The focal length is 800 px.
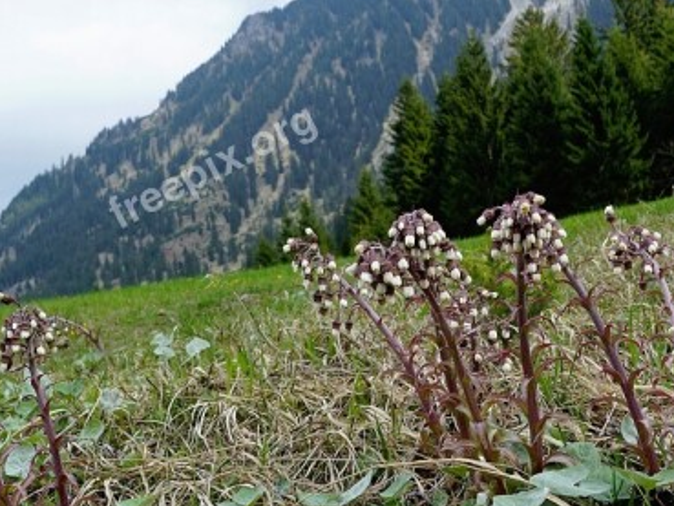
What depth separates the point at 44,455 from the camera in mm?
2666

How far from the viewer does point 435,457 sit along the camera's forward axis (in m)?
2.55

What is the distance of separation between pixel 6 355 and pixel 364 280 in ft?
3.94

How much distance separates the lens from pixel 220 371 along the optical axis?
3.76 meters

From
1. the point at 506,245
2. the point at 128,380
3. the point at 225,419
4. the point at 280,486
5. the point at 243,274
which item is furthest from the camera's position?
the point at 243,274

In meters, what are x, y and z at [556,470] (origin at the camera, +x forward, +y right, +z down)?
(2.33, 0.61, 0.61)

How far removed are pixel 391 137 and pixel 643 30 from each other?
19.4 metres

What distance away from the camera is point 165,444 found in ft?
10.9

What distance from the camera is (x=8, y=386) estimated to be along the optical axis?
367 centimetres

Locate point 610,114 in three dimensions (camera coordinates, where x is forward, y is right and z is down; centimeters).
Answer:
(4157, 1371, -707)

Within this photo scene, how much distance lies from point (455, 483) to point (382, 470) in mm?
312

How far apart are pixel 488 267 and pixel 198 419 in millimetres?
1767

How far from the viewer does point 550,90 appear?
145 feet

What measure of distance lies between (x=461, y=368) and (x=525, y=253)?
0.37 m

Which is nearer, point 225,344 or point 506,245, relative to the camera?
point 506,245

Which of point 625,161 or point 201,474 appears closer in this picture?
point 201,474

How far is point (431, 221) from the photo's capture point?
2.30 metres

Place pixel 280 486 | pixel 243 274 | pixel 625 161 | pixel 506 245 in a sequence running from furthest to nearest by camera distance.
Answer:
pixel 625 161
pixel 243 274
pixel 280 486
pixel 506 245

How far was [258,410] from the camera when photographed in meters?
3.39

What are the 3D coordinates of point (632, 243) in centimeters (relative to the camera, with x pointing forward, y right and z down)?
(257, 91, -3)

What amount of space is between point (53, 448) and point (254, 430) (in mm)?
997

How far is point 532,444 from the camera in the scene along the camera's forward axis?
2.39 metres

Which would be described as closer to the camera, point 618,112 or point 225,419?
point 225,419
